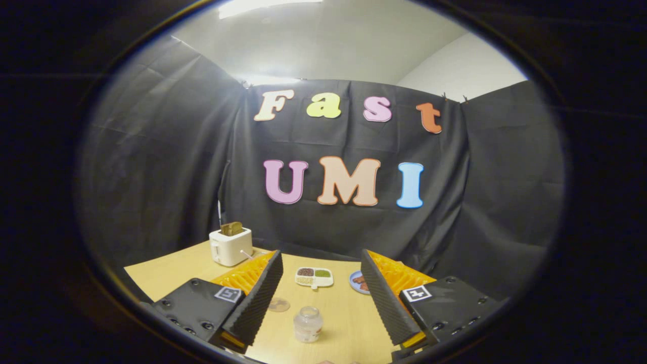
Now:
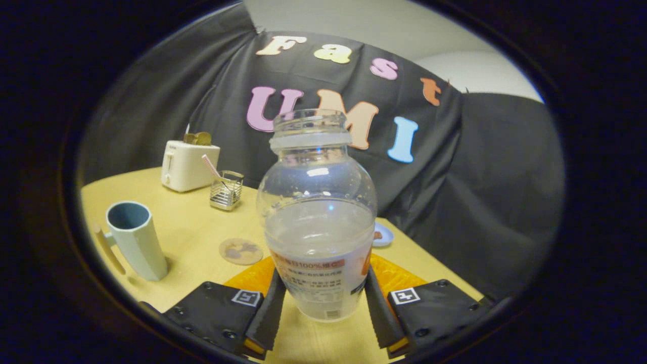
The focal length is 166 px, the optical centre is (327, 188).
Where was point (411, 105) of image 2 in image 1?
[412, 145]
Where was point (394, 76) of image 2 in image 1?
[388, 115]
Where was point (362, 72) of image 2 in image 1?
[356, 121]
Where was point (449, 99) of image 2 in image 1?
[450, 118]
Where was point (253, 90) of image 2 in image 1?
[265, 164]
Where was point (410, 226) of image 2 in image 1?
[427, 261]
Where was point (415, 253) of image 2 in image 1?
hidden
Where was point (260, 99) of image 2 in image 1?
[272, 173]
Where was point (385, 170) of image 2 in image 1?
[397, 219]
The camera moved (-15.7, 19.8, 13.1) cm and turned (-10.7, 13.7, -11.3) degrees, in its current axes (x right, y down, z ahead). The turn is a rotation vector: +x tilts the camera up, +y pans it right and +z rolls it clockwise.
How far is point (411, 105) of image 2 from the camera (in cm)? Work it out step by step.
Match in image 1: (412, 145)
Lens distortion: too large to triangulate
Depth by eye ~ 81.8 cm
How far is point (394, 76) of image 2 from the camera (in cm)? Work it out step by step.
Match in image 1: (388, 115)
Lens distortion: too large to triangulate
Depth by eye ~ 79.1 cm
